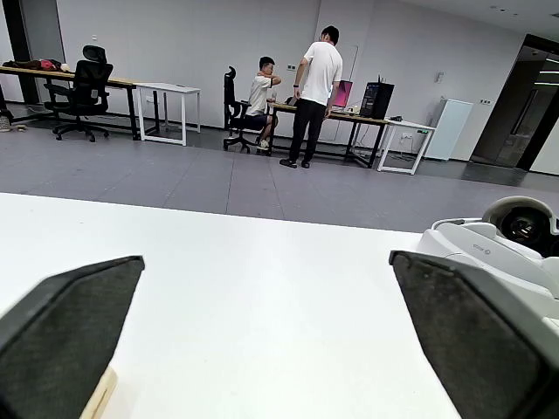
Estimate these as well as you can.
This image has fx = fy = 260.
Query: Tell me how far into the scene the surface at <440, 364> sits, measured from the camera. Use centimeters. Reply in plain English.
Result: Somewhere near 7.3 cm.
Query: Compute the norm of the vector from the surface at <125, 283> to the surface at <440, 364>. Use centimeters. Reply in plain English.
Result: The distance is about 9.8 cm.
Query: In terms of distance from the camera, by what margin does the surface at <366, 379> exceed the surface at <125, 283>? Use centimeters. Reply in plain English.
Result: 12.8 cm farther.
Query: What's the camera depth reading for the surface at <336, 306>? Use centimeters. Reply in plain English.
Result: Approximately 28.1 cm.
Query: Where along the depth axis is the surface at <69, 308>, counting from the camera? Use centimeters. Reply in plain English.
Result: The surface at <69, 308> sits about 6.2 cm away.
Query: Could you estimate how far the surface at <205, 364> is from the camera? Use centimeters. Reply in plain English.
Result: The depth is 20.8 cm.
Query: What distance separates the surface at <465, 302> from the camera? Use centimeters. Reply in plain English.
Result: About 6.2 cm.
